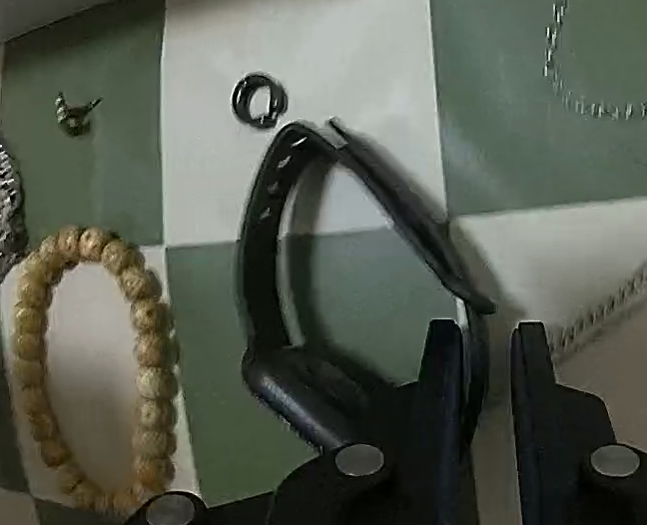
The photo places the black watch located at column 262, row 263 at a depth of one hundred forty-five millimetres.
The distance from the black watch located at column 262, row 263 to point column 409, row 341 is thirty-eight millimetres.
The straight-line distance between point column 127, row 263 and point column 383, row 341 is seventy-four millimetres.
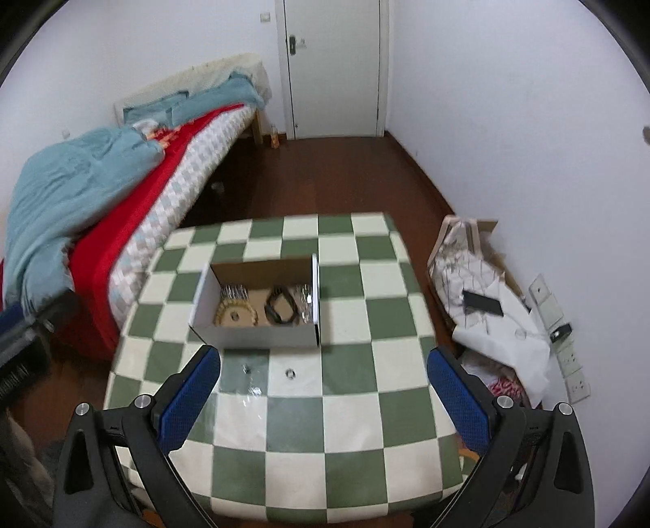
The photo places the dark phone located at column 481, row 303 at a depth of six hundred fifty-four millimetres.
The distance from the dark phone located at column 481, row 303 to point column 401, row 149 is one thousand six hundred nine millimetres.
The straight-line distance between point column 512, row 183 and point column 406, row 385 is eight hundred forty-seven millimetres.
